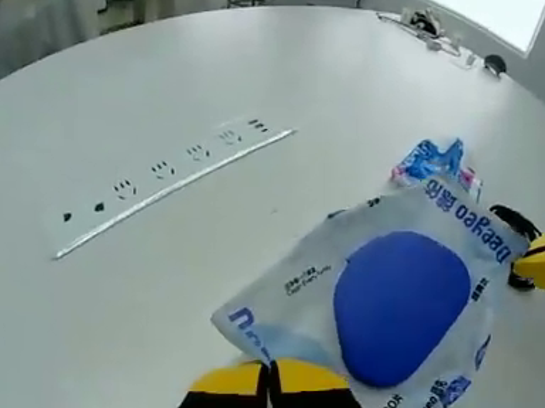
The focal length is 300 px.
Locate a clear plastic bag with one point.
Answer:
[382, 303]

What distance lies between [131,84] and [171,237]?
0.971 feet

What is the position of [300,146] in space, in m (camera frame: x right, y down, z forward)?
(0.030, -0.064, 0.326)

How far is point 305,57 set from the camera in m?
0.525

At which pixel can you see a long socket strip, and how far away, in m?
[176,172], 0.277 m

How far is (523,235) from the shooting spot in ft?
0.917

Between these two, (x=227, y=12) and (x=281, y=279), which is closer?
(x=281, y=279)

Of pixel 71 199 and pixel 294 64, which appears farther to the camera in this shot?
pixel 294 64

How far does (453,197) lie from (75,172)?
347 mm

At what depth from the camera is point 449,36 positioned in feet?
3.985

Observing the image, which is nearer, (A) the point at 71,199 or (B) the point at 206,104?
(A) the point at 71,199

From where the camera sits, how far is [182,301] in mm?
195

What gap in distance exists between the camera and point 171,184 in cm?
26.5

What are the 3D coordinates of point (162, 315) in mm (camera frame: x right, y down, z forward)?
(-76, 75, 186)

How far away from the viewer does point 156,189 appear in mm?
260

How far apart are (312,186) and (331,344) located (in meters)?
0.179

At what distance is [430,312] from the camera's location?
0.479 feet

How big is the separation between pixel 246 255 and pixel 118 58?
479 millimetres

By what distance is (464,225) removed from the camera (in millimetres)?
184
